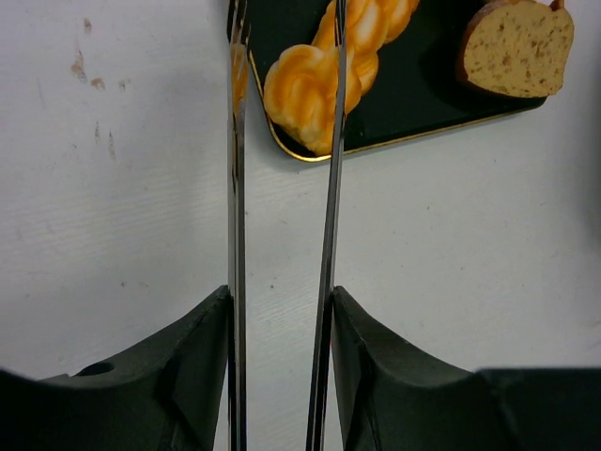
Prompt: Gripper shoves the loaf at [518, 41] sideways, camera view: which way does it go, left or right?
Response: right

Prompt: Should the operator aim the camera further left or right to frame the loaf in the middle?
Response: right

